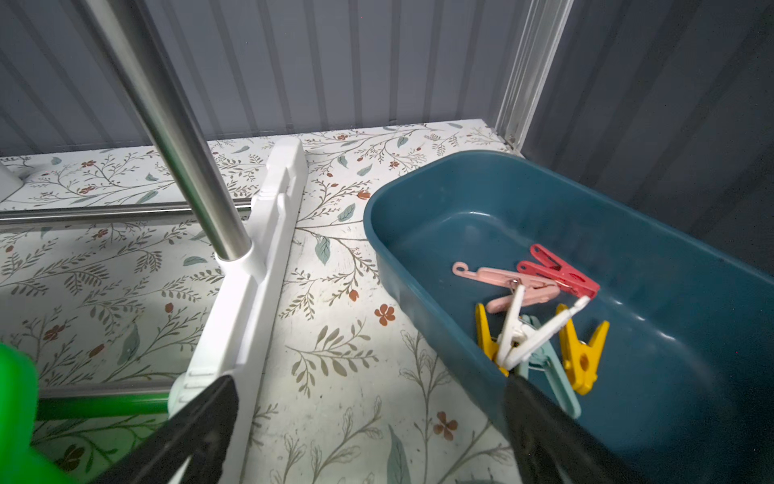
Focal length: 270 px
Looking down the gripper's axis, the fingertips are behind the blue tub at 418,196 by 17.0 cm.
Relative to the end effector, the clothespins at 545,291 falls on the right.
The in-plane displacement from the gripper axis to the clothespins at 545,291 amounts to 12.8 cm right and 3.8 cm down.
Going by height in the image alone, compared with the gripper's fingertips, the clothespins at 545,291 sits higher.
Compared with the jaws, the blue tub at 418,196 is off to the right.
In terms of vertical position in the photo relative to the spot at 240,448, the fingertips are further up.
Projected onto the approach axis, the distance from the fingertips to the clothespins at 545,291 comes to 10.5 cm.
